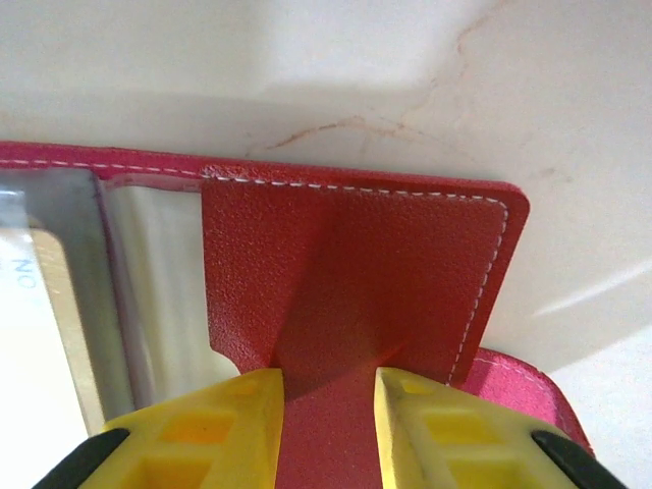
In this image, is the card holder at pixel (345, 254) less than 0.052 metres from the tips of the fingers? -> yes
